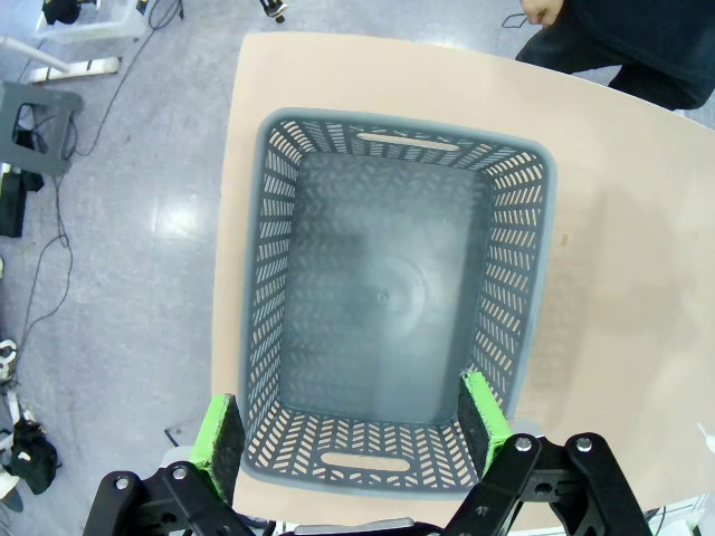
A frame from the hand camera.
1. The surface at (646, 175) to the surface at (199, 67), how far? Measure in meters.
1.352 meters
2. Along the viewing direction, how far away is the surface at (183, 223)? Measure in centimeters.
128.5 centimeters
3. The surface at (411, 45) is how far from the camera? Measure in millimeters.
378 millimeters
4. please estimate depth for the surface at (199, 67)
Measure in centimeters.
120.8 centimeters
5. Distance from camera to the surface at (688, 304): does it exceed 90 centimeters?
No
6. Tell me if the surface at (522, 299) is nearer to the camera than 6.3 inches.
No
